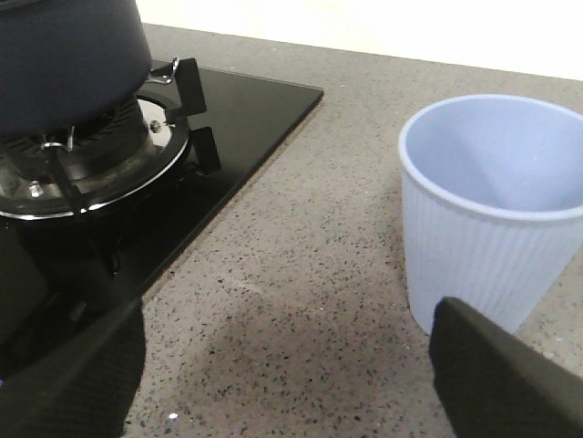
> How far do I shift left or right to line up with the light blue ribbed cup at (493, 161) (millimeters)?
Right: 95 mm.
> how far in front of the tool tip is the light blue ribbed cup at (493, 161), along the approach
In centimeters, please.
10.7 cm.
